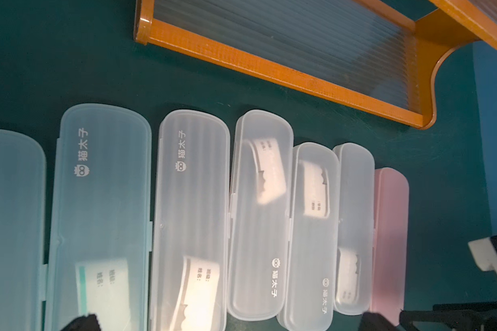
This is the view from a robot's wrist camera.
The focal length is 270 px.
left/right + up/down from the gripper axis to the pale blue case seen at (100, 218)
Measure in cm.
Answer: left 10.7; down 5.2
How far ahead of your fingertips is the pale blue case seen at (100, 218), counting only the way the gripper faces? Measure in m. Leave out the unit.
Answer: 0.114
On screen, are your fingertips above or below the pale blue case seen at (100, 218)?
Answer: below
